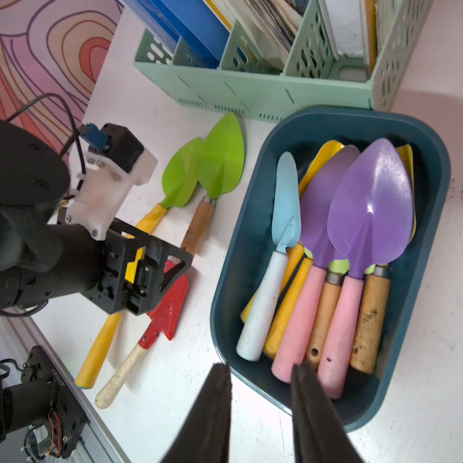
The distance separating the dark teal storage box near (241, 240) from the fingertips is 0.185 meters.
